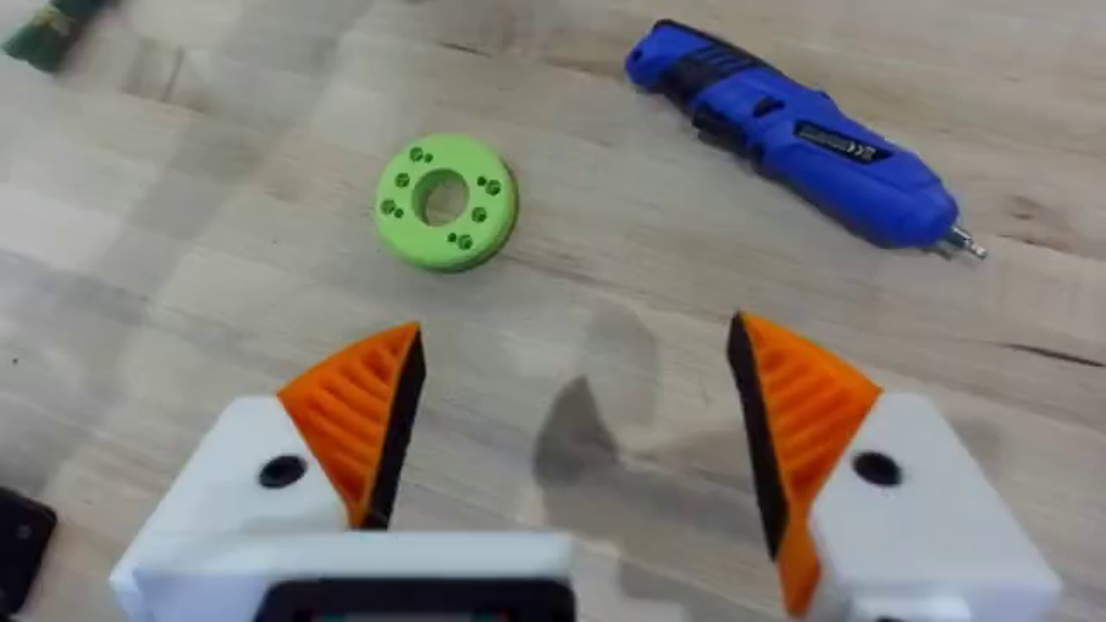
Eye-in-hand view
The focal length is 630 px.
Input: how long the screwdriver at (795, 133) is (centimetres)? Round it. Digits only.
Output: 24
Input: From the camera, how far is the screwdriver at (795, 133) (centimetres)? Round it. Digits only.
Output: 35
